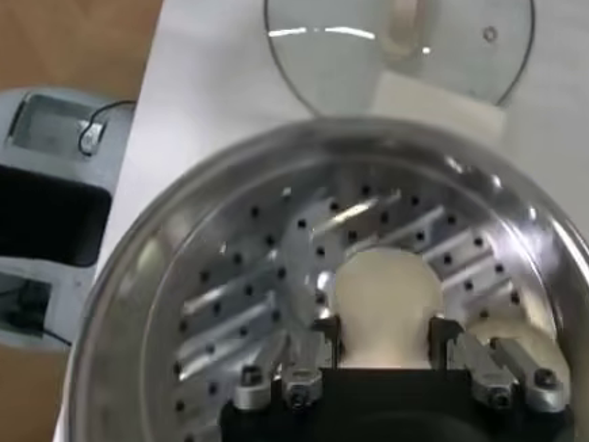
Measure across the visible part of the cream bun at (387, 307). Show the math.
True span ≈ 5.5 cm
Opposite edges: (333, 307), (440, 307)
Span in the image = 440 - 333 = 107 px
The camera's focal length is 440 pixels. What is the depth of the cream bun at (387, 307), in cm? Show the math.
Distance from the camera = focal length * true span / span in the image = 440 * 5.5 / 107 = 22.6 cm
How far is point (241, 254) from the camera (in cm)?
30.3
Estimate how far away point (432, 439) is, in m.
0.13
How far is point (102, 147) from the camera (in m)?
0.96
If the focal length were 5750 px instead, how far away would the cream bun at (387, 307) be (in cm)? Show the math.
Distance from the camera = focal length * true span / span in the image = 5750 * 5.5 / 107 = 295.6 cm
